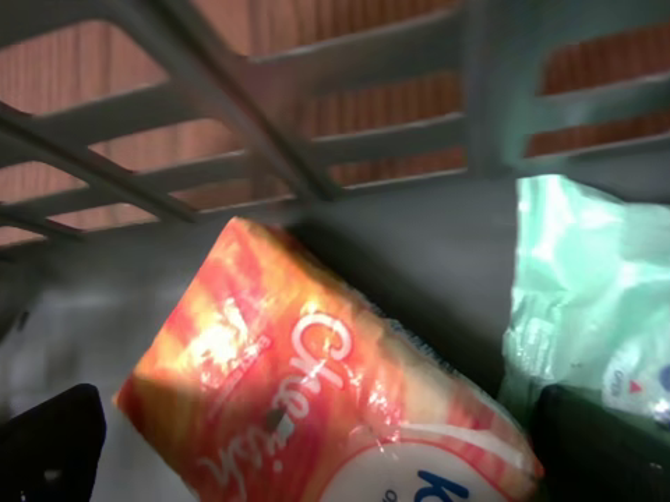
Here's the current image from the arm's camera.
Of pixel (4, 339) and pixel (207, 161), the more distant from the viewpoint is pixel (4, 339).
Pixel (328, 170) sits 88 mm from the camera.
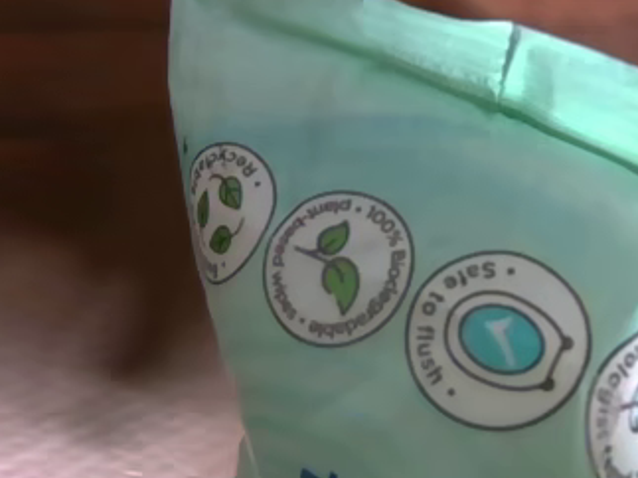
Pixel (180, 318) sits 151 mm from the camera.
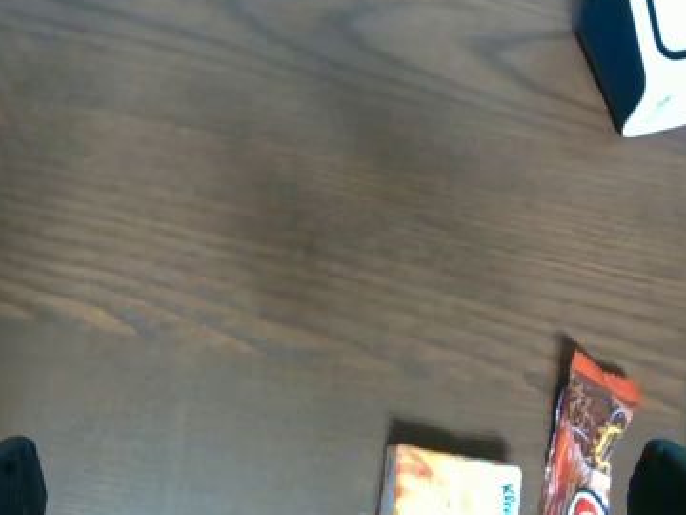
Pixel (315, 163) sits 419 mm from the camera.
